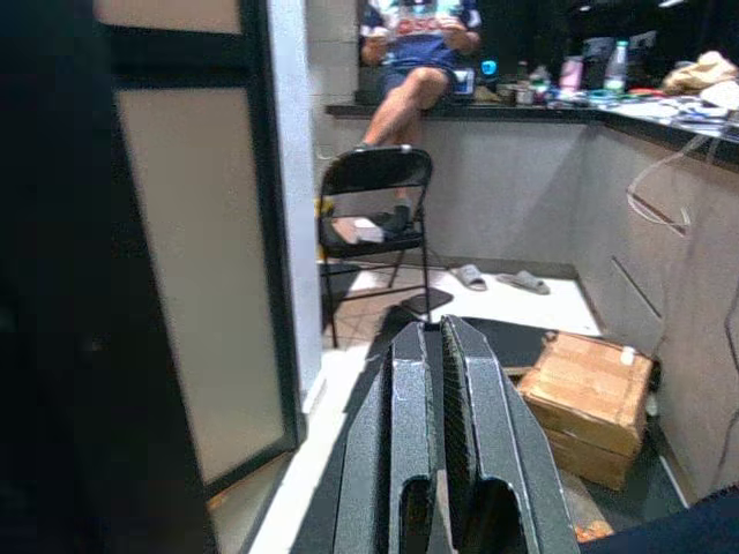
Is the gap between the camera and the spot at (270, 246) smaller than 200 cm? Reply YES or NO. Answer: YES
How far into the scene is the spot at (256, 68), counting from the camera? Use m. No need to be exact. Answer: approx. 0.93 m
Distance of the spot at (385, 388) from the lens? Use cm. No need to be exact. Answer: approx. 8 cm
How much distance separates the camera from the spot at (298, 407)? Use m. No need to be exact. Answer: approx. 1.27 m
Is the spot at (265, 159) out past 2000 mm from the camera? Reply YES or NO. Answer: NO
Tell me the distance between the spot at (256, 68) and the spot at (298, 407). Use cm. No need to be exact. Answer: approx. 83 cm
